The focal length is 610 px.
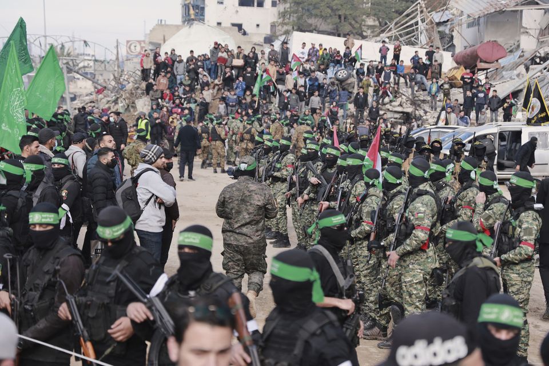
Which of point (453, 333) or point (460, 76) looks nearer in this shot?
point (453, 333)

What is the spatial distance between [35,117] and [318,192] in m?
7.19

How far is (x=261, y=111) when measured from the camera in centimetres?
2788

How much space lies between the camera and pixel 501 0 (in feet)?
110

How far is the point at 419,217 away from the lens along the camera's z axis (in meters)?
6.56

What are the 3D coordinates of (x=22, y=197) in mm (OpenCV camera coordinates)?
(-2570, 143, 6258)

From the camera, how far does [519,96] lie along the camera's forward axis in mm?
29859

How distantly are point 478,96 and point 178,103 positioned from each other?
12.6 m

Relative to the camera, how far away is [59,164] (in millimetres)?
7762

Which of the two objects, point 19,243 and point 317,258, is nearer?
point 317,258

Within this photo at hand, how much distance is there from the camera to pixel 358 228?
24.4 feet

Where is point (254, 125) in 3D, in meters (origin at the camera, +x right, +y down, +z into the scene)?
(-0.73, -2.14, 22.80)

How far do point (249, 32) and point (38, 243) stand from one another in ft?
208

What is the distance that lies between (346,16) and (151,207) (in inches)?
1748

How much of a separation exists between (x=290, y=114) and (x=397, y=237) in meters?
17.6

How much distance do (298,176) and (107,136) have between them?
12.7ft

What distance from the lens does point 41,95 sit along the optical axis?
1098cm

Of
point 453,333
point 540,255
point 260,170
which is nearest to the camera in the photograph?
point 453,333

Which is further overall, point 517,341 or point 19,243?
point 19,243

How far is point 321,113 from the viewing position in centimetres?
2525

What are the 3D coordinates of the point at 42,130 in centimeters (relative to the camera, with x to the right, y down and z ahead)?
(-366, -83, 967)

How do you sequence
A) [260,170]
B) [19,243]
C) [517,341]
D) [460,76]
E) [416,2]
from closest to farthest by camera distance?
[517,341] → [19,243] → [260,170] → [460,76] → [416,2]

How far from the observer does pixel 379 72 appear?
2762 cm
